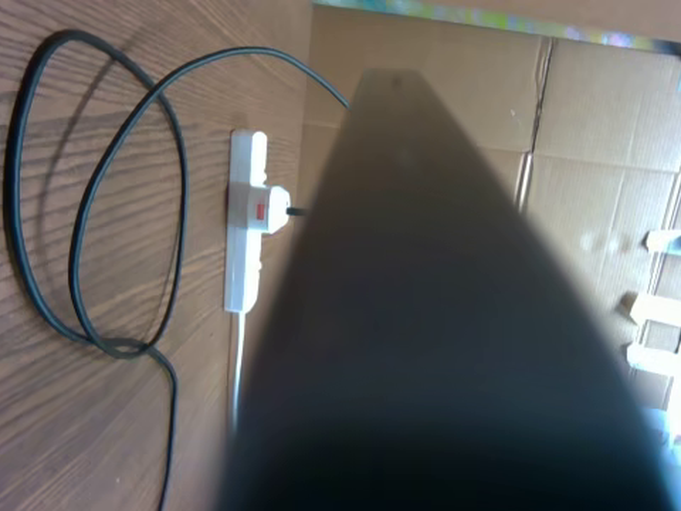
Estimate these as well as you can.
distance from camera to the point at (632, 256) (centimetres):
89.4
the point at (118, 462) camera range (centimetres):
34.7
the point at (185, 156) / the point at (632, 256) distance (centimetres):
88.9
the point at (88, 169) depth estimate (centimetres):
27.5
